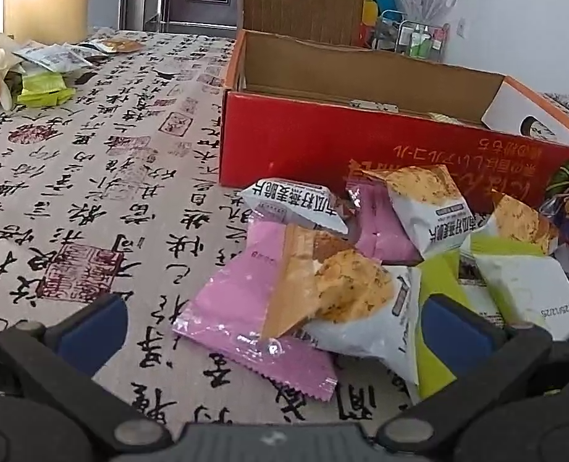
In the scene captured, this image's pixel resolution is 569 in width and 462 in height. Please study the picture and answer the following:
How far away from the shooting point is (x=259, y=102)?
0.942 ft

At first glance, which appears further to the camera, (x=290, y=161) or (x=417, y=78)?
(x=417, y=78)

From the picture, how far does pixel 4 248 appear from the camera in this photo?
0.229 metres

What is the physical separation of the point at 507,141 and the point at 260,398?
251mm

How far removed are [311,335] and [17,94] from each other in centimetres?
41.7

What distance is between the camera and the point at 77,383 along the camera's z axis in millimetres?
72

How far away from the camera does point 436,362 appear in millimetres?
182

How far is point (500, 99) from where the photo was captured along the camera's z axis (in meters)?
0.507

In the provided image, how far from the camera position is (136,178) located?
0.317 m

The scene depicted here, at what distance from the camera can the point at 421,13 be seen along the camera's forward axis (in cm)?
237.7

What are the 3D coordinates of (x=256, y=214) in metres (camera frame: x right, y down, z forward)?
(-0.016, -0.009, 0.261)

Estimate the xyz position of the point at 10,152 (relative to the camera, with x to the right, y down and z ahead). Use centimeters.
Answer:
(-22.0, -5.8, 32.0)

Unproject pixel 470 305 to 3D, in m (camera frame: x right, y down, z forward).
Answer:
(0.094, 0.039, 0.220)

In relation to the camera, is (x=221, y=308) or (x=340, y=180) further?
(x=340, y=180)

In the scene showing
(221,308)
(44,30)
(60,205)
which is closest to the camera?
(221,308)

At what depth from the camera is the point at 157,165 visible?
1.113ft

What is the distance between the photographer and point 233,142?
30.4 centimetres

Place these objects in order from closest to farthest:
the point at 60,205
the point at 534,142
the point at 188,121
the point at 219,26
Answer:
the point at 60,205, the point at 534,142, the point at 188,121, the point at 219,26

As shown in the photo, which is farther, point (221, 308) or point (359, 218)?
point (359, 218)

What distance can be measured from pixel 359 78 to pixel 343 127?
0.236 metres

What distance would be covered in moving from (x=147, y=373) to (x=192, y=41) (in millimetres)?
646

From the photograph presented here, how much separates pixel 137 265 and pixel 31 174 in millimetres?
133

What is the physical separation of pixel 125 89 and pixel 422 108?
0.348 m
